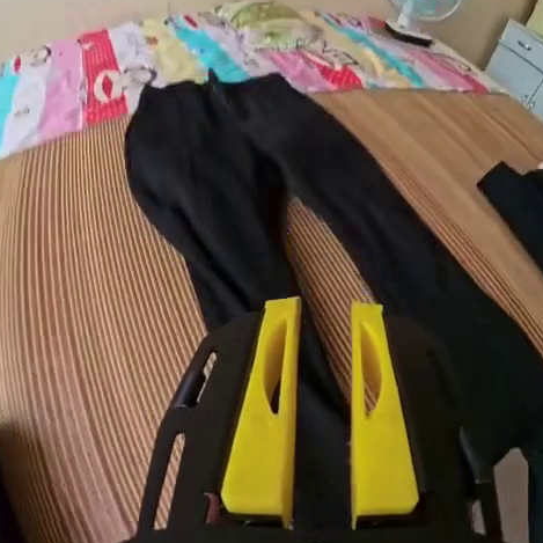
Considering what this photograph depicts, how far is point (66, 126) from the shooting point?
0.587 metres

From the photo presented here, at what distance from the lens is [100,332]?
1.171 ft

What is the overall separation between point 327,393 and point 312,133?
468 mm

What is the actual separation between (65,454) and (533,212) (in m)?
0.808

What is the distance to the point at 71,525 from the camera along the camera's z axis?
23.5 centimetres

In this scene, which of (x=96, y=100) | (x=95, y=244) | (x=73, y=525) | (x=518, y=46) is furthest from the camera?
(x=518, y=46)

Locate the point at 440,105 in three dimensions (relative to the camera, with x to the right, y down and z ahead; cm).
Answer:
(45.3, -48.6, 78.0)

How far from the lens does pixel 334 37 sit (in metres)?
1.013

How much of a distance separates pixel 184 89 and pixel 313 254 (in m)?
0.466

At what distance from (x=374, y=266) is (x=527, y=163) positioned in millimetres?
654

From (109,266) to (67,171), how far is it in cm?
24.3

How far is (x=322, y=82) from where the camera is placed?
0.766 meters

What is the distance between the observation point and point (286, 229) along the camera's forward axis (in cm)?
46.6

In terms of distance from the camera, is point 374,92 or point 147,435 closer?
point 147,435

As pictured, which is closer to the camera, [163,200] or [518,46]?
[163,200]

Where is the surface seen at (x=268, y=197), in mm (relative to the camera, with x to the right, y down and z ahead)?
(-7, -111, 488)

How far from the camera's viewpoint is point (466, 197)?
557 millimetres

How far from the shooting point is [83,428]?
294mm

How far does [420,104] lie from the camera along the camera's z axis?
76.2 centimetres

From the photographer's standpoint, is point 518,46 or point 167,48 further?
point 518,46

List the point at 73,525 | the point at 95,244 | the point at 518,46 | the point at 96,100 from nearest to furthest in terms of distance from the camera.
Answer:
the point at 73,525, the point at 95,244, the point at 96,100, the point at 518,46

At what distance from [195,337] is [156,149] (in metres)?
0.328

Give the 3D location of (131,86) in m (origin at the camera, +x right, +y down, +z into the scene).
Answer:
(-0.343, -0.439, 0.686)
